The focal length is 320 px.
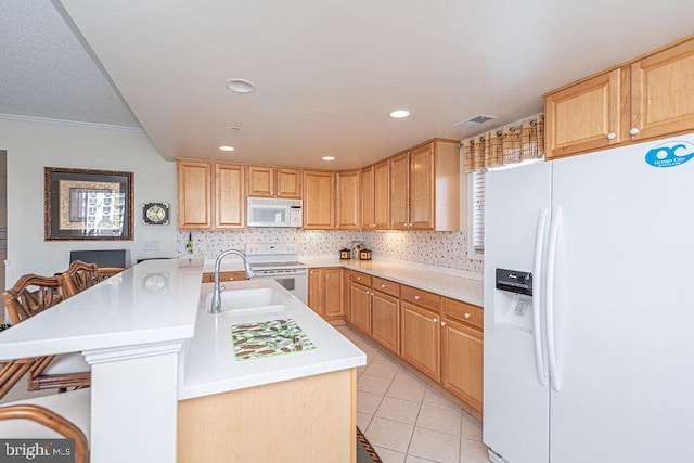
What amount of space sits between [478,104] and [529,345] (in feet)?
5.17

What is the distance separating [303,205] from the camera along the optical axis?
14.9ft

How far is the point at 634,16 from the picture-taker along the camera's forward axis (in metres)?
1.29

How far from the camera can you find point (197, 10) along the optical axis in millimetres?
1256

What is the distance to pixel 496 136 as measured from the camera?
271 cm

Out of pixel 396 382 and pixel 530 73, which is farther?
pixel 396 382

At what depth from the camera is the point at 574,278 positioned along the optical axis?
1.52 meters

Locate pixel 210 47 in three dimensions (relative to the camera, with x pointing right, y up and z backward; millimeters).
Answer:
(-638, 865, -1512)

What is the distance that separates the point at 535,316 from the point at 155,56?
2290 mm

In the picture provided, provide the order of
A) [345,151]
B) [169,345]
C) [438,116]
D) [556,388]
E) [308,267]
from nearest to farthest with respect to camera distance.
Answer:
[169,345] < [556,388] < [438,116] < [345,151] < [308,267]

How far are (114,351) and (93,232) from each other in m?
3.62

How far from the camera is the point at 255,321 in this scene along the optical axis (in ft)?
5.67

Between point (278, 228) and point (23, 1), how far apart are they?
3297 mm

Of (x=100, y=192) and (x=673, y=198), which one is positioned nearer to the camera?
(x=673, y=198)

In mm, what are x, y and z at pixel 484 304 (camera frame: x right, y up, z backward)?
(877, -465, -2061)

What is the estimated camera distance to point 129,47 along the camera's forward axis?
1.50 meters

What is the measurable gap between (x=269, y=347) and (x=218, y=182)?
10.6 feet

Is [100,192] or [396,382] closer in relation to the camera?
[396,382]

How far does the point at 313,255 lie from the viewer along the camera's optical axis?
4.94 metres

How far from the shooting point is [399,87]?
1945 mm

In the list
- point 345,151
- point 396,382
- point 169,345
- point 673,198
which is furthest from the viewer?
point 345,151

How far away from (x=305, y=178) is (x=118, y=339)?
3873 mm

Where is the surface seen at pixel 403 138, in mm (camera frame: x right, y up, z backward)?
(542, 888, -3068)
